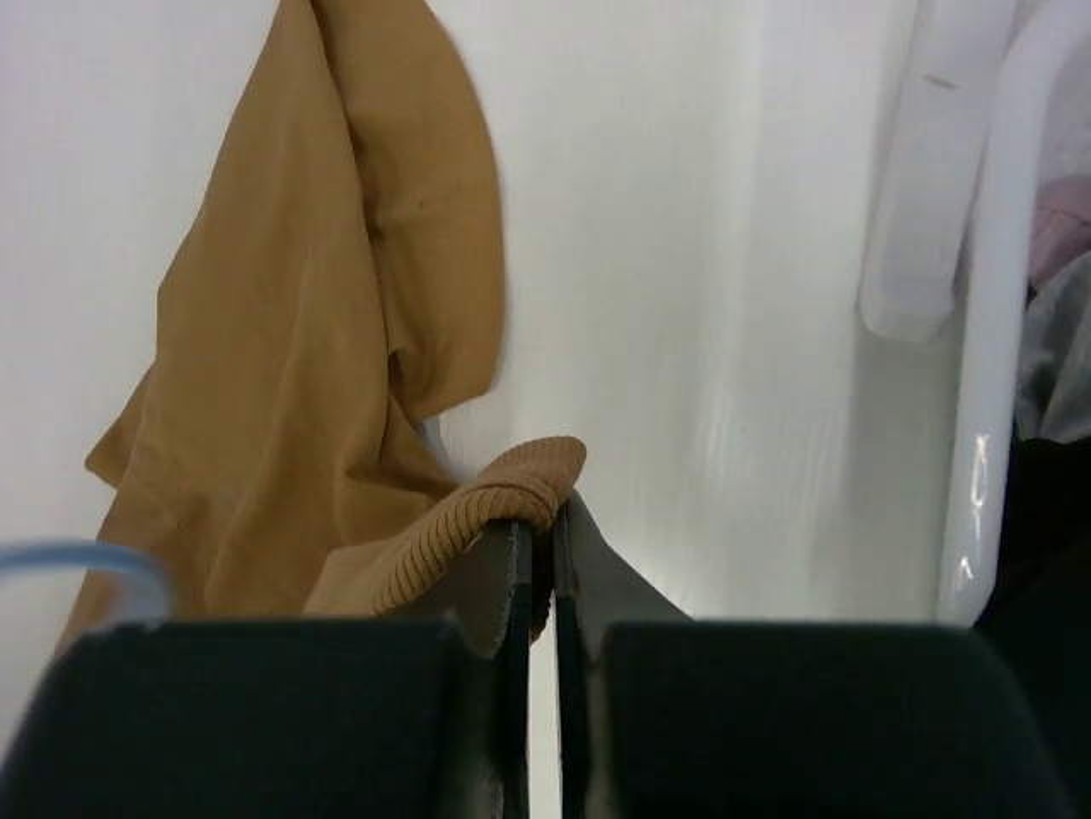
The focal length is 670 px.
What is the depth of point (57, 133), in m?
0.330
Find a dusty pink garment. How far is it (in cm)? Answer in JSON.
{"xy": [1062, 214], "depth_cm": 26.1}
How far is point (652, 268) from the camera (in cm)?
29.6
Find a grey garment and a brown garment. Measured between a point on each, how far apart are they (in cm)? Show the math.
Grey garment: at (1054, 354), depth: about 26.8 cm
Brown garment: at (331, 294), depth: about 28.4 cm
Offset in the image plane: about 30.0 cm
Depth offset = 28.4 - 26.8 = 1.6 cm
Total distance = sqrt(offset in the image plane^2 + depth offset^2) = sqrt(30.0^2 + 1.6^2) = 30.0 cm
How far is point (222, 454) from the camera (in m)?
0.305
